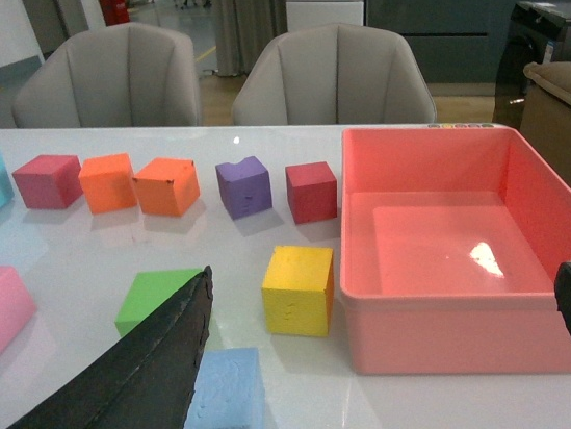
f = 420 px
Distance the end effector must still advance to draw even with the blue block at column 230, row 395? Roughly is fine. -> Approx. 4 inches.
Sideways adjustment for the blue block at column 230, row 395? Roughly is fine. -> Roughly 3 inches left.
